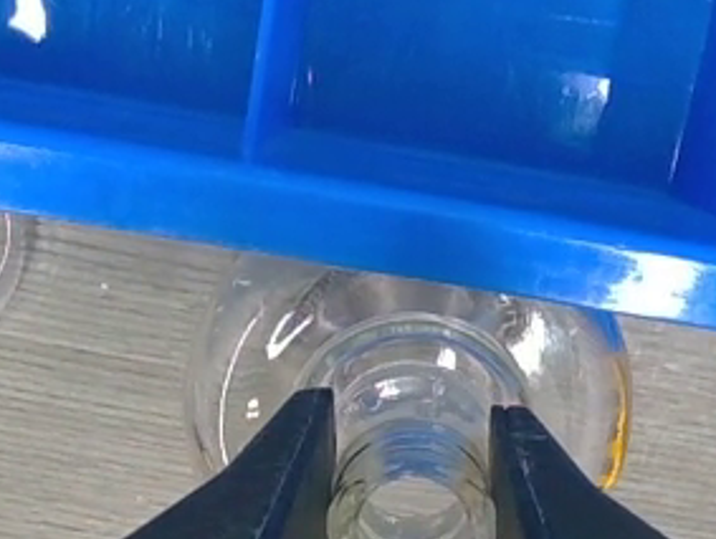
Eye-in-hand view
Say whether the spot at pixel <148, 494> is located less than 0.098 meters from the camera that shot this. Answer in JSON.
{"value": false}
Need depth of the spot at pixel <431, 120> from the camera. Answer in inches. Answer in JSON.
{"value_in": 7.9}
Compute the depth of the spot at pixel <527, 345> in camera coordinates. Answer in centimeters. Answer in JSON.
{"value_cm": 16.1}
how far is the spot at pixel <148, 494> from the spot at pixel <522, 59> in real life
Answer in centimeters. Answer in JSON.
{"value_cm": 12.6}
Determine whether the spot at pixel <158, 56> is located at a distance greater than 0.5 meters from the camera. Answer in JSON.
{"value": false}
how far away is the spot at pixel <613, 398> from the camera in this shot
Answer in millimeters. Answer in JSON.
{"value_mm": 169}
